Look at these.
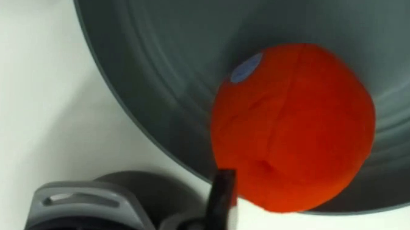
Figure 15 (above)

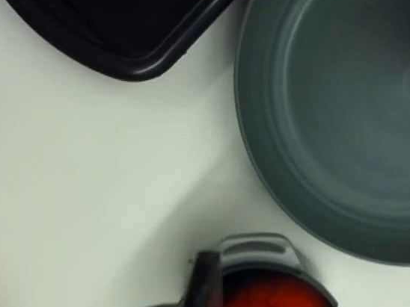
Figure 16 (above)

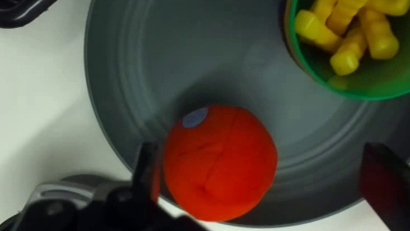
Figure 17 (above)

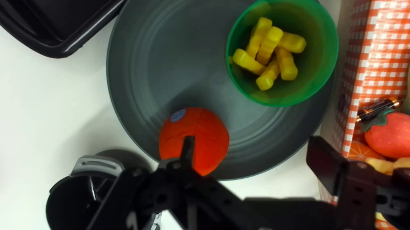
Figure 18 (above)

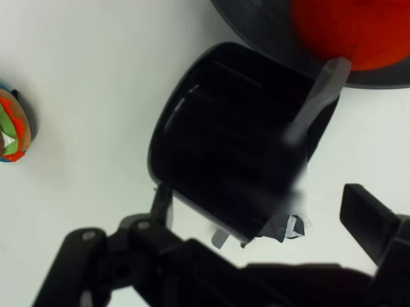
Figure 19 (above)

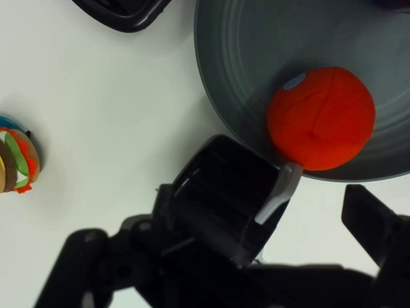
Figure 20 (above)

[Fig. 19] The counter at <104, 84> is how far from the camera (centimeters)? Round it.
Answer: 30
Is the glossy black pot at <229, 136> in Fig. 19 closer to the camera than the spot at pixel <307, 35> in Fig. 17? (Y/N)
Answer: Y
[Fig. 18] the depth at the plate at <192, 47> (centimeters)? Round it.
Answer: 28
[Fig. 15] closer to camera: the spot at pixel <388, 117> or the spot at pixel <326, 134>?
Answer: spot at pixel <326, 134>
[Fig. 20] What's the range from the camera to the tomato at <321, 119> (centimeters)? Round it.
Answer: 22
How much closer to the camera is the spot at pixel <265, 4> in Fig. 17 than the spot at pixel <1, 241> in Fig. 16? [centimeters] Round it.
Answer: 11
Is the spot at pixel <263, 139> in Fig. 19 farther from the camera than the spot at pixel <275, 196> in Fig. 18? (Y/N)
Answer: N
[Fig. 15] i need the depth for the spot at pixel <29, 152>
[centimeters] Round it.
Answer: 31
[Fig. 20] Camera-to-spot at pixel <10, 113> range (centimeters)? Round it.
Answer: 38
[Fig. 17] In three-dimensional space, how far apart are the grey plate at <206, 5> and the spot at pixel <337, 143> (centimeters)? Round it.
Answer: 15
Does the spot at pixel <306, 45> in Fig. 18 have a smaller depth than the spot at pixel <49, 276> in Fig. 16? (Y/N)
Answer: Y
